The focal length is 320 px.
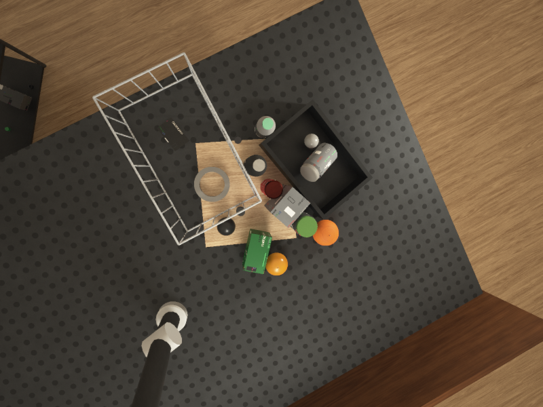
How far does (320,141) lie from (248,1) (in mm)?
1148

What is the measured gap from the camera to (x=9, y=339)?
986 mm

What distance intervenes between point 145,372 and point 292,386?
1.937ft

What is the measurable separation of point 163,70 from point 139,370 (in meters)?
1.410

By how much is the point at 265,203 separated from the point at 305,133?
0.258 m

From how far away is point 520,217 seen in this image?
6.792 feet

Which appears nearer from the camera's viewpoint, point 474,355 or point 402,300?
point 474,355

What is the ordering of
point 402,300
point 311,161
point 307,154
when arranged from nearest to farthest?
point 311,161, point 307,154, point 402,300

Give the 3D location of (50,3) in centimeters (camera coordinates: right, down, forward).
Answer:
(-109.6, -99.2, 161.1)

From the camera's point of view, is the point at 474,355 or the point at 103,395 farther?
the point at 103,395

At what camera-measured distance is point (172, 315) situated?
3.222 feet

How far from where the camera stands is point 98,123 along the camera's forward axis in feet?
3.128

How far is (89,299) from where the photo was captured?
100.4 centimetres

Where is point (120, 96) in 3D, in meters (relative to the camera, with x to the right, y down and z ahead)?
(-0.789, -0.559, 1.696)

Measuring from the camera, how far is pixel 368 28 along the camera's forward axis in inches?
40.31

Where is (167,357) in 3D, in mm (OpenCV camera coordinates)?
(-256, 380, 803)

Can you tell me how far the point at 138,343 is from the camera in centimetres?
103.7

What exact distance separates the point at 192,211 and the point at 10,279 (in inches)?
22.44

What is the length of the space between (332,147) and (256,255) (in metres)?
0.397

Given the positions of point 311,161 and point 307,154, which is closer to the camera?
point 311,161

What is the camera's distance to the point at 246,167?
0.878 meters

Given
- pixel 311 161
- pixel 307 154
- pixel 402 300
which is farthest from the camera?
pixel 402 300

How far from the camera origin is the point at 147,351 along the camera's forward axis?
2.763 ft
